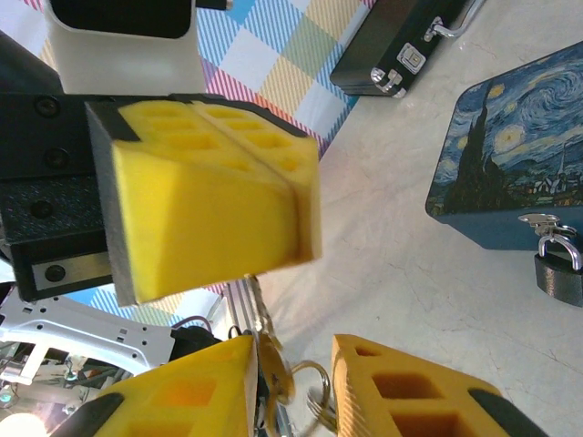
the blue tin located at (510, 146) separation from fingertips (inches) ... 9.5
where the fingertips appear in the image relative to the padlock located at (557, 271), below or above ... below
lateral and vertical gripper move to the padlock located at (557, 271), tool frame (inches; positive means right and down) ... [7.0, 2.4]
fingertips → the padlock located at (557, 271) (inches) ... 8.9
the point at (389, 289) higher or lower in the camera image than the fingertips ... higher
